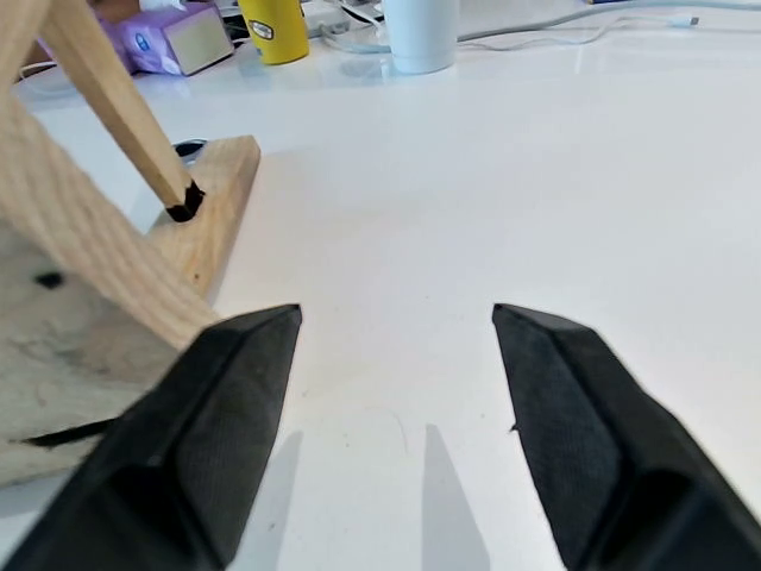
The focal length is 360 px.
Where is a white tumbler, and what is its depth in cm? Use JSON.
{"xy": [421, 26], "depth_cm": 34.6}
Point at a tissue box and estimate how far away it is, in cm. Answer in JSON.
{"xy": [170, 41], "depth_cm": 46.0}
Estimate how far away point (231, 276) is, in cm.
21.3
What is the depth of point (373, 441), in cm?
13.8
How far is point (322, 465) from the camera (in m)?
0.135
